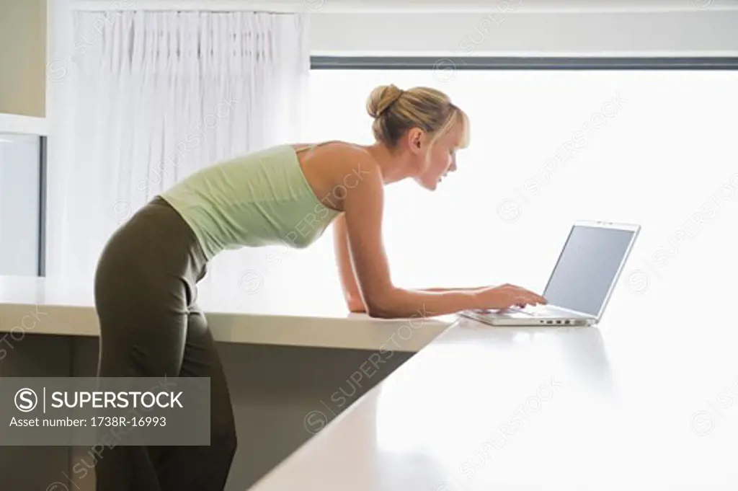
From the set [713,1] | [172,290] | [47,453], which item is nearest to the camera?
[172,290]

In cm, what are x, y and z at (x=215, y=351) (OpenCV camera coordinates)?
(-31, 22, 197)

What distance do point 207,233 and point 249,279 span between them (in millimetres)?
2099

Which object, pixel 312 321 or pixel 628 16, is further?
pixel 628 16

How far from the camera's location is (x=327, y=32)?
13.0 ft

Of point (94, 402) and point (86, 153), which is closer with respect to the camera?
point (94, 402)

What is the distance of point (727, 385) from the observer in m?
1.33

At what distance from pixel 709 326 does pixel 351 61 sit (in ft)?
7.52

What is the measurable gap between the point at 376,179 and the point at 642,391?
0.76 m

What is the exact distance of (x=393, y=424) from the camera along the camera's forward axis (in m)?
1.00

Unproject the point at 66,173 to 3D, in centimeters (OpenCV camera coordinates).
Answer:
(-128, -30, 408)

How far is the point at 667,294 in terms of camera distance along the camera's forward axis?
4035mm

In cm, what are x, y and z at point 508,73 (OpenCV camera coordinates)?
(59, -72, 407)

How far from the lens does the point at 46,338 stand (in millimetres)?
2277

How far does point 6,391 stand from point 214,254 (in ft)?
2.11

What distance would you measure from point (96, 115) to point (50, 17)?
0.45 meters

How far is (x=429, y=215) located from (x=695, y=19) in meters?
1.32

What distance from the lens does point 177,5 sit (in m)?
3.95

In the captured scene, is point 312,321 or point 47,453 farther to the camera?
point 47,453

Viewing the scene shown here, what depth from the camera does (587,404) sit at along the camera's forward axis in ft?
3.68

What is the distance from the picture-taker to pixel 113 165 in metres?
4.07

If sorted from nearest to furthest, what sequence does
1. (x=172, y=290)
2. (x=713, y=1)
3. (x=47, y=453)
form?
1. (x=172, y=290)
2. (x=47, y=453)
3. (x=713, y=1)

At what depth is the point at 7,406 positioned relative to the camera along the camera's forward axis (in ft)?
7.14
